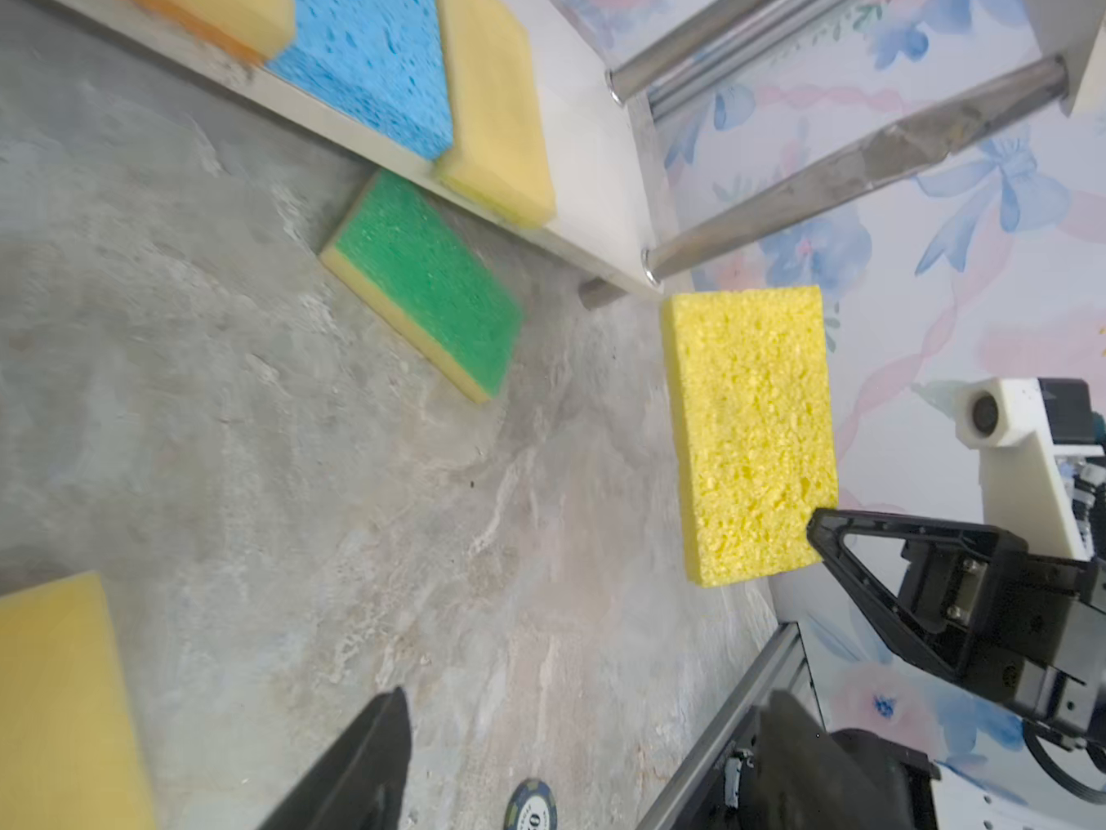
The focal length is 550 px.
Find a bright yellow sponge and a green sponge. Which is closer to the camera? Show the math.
Bright yellow sponge: pixel (741, 340), depth ≈ 25.0 cm
Green sponge: pixel (393, 252), depth ≈ 28.8 cm
Compare the depths: 25.0 < 28.8
Answer: bright yellow sponge
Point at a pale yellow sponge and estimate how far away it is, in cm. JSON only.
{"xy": [496, 159], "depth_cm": 26.7}
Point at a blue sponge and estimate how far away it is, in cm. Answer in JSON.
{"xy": [365, 57], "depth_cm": 21.6}
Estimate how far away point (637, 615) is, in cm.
42.8
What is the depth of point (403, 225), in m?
0.298
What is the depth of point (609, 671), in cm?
38.1
